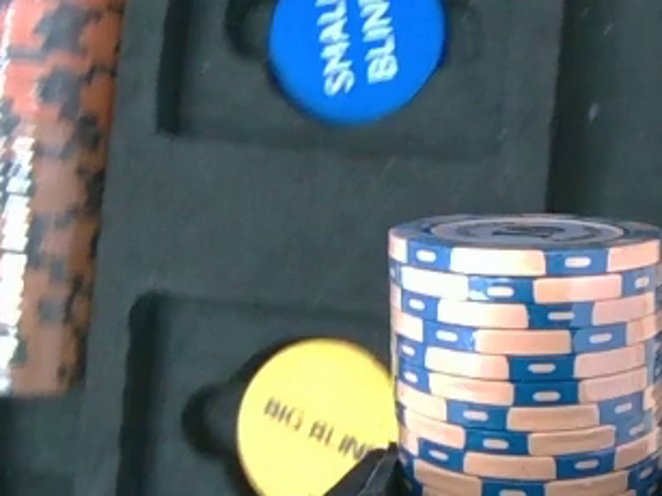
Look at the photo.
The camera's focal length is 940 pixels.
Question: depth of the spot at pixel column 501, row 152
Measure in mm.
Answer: Its depth is about 223mm.

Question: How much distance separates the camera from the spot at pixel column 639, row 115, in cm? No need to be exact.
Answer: That's 23cm.

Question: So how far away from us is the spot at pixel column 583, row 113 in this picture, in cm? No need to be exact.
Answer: It's about 23cm away.

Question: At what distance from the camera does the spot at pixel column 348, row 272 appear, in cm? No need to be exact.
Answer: Somewhere near 24cm.

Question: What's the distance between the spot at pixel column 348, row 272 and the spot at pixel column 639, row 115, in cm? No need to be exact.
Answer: 8cm

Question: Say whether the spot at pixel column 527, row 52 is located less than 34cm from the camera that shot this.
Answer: Yes

